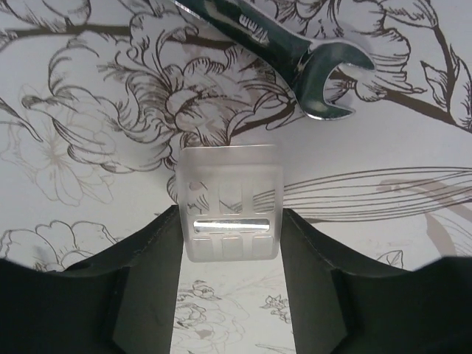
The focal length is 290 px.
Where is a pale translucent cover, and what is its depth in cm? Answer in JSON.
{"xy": [230, 186], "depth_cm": 14.0}
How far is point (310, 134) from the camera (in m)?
0.141
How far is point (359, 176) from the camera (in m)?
0.155
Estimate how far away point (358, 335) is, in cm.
6.0
